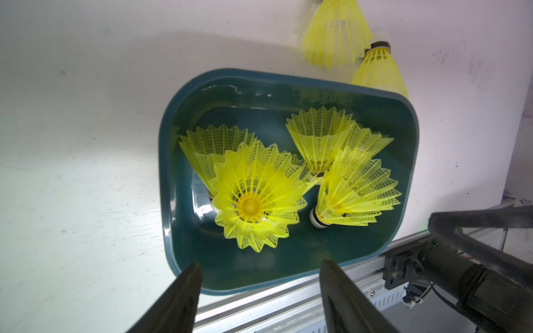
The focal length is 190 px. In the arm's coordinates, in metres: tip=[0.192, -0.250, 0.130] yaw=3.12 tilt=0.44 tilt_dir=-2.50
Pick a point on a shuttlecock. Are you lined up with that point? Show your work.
Shuttlecock: at (259, 188)
Spot straight below the gripper: (241, 224)
Error right in the picture ≈ 0.020 m
Error up in the picture ≈ 0.019 m
Picture right, in the arm's axes = (cos(yaw), sin(yaw)) = (cos(3.12), sin(3.12)) = (-1.000, 0.022)
Picture up, in the arm's axes = (-sin(yaw), cos(yaw)) = (-0.022, -1.000)
Move = error right × picture right + error up × picture up = 0.020 × (-1.000, 0.022) + 0.019 × (-0.022, -1.000) = (-0.020, -0.019) m
Goal = tip + move = (0.192, -0.250) + (-0.020, -0.019) = (0.172, -0.269) m
Length of the move = √((-0.020)² + (-0.019)²) = 0.028 m
Lined up (within 0.02 m)? 0.028 ≥ 0.02, so no
